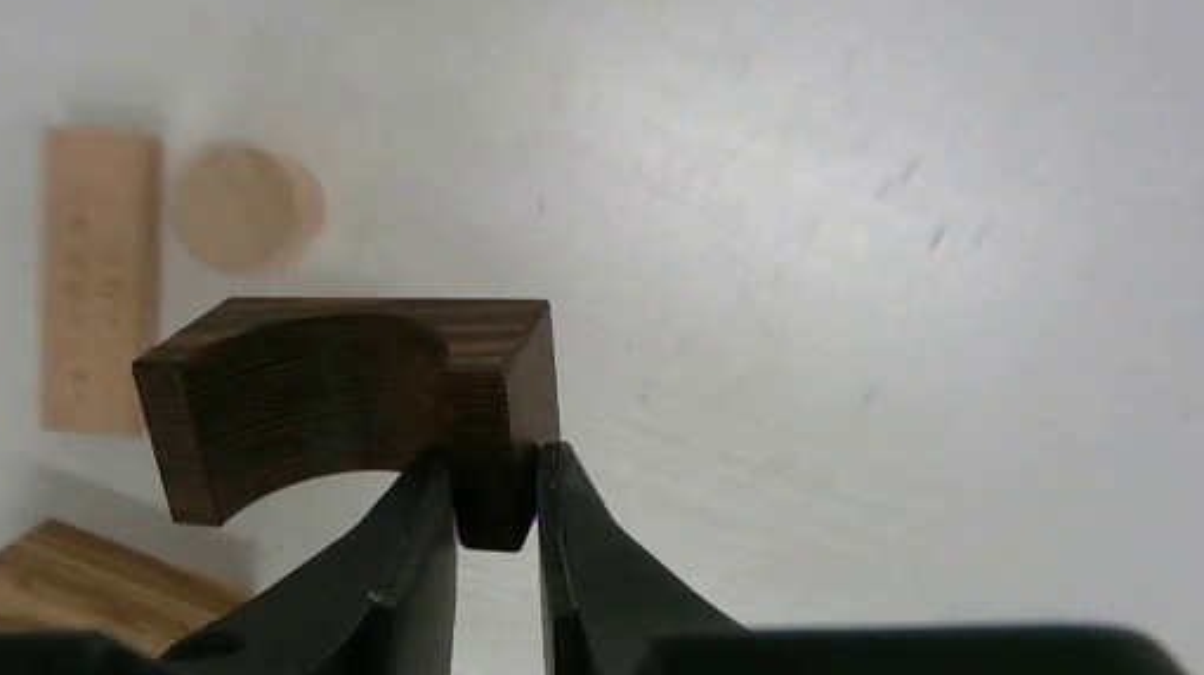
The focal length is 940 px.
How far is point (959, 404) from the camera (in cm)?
24.6
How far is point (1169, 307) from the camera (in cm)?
24.3
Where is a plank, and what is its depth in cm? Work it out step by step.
Pixel: (100, 267)
Edges: (101, 128), (101, 433)
Size in pixels = 433 - 128 = 305 px
Actual size ≈ 7.4 cm
Depth = focal length * actual size / size in pixels = 940 * 7.4 / 305 = 22.8 cm
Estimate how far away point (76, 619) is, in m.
0.220
